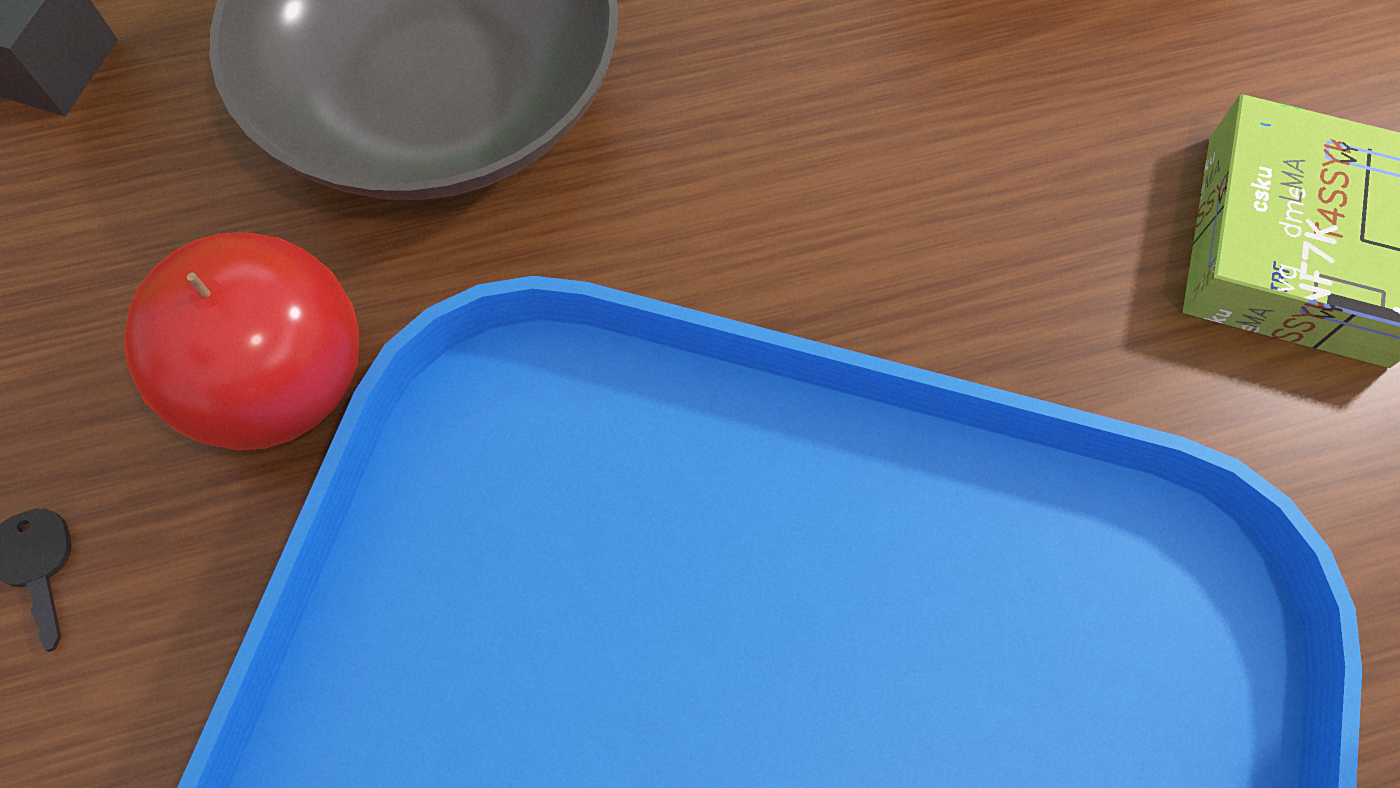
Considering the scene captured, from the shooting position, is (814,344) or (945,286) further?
(945,286)

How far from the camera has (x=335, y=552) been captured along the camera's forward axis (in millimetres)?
349

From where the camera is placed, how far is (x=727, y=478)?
359 mm

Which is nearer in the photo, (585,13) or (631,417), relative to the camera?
(631,417)

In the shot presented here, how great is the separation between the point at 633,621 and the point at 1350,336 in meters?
0.255

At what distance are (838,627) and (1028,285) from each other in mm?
142

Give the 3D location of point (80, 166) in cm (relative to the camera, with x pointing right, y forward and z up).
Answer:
(-22.7, 40.8, 8.3)

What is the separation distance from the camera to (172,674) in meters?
0.336

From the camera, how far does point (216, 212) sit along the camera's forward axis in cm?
40.0

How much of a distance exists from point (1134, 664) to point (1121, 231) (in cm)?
15.6

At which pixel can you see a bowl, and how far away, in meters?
(409, 86), 0.418 meters

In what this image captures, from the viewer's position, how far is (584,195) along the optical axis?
1.328 ft

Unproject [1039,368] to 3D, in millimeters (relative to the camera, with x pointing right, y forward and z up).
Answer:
(116, 379, 9)

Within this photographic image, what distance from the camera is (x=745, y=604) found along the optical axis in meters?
0.343

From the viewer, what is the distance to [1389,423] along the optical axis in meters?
0.372

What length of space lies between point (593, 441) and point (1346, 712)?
234 mm

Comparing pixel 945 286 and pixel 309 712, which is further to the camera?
pixel 945 286

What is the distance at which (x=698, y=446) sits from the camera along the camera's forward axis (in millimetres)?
364
